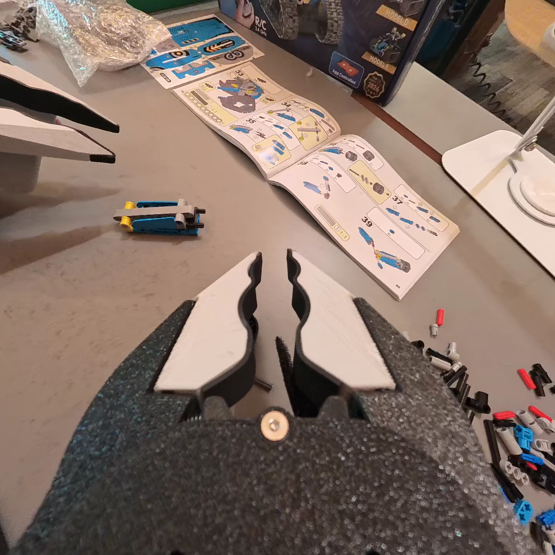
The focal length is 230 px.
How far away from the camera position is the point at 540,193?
0.287 metres

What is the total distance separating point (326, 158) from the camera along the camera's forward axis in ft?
0.866

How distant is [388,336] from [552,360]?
10.30 inches

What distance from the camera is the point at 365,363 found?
0.228 feet

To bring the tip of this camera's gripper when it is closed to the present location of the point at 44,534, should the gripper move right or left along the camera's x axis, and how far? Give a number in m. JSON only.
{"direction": "left", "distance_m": 0.040}

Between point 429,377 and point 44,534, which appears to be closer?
point 44,534

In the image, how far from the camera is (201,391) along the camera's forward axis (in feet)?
0.205

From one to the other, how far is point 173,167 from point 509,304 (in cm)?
37.5

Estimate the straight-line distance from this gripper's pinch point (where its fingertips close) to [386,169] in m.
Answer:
0.210

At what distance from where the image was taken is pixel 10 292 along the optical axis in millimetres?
183

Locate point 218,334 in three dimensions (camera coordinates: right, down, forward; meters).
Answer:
(-0.020, 0.019, 0.079)

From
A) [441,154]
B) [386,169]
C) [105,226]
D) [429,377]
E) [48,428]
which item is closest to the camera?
[429,377]

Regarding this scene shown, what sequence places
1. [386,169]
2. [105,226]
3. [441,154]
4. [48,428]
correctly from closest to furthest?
[48,428] → [105,226] → [386,169] → [441,154]

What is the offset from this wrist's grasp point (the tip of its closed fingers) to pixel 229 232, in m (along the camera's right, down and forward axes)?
(-0.046, -0.029, 0.076)

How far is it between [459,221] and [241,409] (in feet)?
0.993

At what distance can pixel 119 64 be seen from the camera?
278 mm

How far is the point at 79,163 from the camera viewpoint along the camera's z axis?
23.9cm

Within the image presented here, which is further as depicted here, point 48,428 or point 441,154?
point 441,154

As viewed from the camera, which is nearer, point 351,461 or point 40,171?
point 351,461

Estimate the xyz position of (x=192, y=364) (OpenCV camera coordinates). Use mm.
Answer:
(-25, 26, 69)

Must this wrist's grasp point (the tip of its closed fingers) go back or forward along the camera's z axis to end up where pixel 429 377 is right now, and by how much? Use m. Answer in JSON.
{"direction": "back", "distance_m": 0.086}

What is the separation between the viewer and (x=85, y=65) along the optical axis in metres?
0.266

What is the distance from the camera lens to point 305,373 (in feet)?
0.234

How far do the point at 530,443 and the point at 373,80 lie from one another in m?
0.428

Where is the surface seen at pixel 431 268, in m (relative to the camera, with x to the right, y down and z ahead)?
(0.158, -0.009, 0.239)

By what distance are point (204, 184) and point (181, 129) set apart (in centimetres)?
8.9

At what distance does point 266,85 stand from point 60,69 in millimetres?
257
